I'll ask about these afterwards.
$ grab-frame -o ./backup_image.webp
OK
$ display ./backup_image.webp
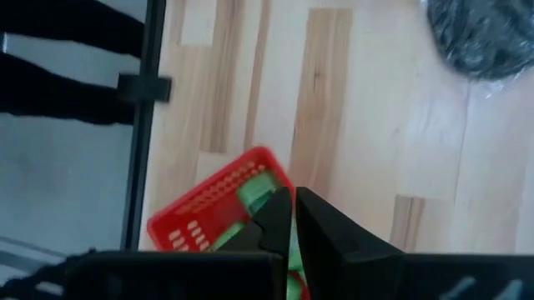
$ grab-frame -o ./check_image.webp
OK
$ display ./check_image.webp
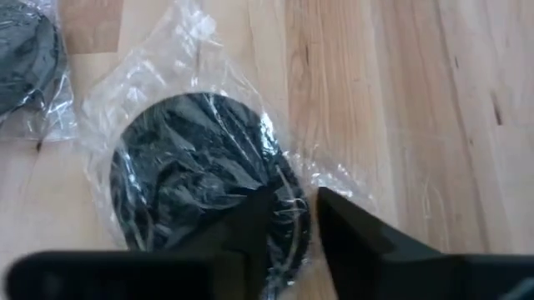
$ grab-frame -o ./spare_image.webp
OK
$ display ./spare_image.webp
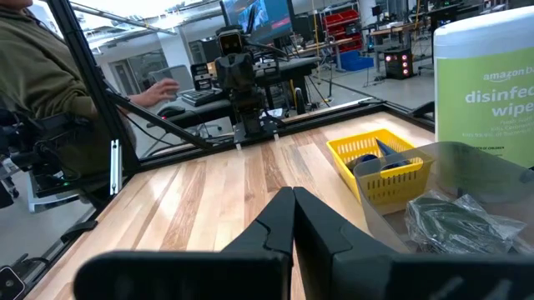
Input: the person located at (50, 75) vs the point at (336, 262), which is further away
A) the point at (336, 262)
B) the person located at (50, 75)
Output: B) the person located at (50, 75)
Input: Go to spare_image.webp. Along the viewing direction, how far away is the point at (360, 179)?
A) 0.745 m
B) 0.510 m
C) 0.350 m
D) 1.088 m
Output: C) 0.350 m
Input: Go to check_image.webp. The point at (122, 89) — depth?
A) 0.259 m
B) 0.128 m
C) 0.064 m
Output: B) 0.128 m
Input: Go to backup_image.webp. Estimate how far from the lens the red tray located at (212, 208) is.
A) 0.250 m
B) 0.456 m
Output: A) 0.250 m
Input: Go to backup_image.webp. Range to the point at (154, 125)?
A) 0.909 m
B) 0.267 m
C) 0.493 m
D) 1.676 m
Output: B) 0.267 m
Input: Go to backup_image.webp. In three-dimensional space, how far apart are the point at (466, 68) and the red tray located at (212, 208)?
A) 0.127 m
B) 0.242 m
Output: B) 0.242 m
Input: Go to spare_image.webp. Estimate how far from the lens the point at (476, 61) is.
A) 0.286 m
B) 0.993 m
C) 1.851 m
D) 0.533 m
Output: A) 0.286 m
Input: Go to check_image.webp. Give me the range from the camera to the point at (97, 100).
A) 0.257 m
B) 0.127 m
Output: B) 0.127 m
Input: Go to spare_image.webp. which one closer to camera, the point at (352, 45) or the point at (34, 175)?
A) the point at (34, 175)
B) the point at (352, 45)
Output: A) the point at (34, 175)
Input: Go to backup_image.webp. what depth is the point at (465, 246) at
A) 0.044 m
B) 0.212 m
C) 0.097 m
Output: B) 0.212 m
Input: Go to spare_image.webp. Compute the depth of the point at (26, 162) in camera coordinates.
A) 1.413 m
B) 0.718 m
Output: B) 0.718 m
